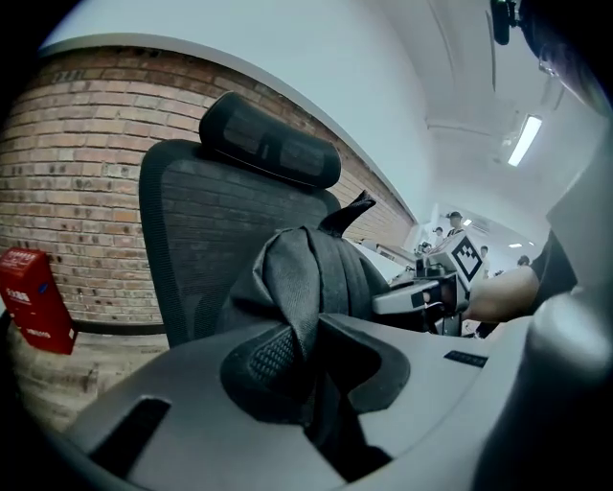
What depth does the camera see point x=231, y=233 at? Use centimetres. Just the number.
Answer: 28.2
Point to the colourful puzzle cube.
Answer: Not in the image.
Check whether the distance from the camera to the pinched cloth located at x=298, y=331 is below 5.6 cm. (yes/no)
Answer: No.
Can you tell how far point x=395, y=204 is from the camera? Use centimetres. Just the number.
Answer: 177.9
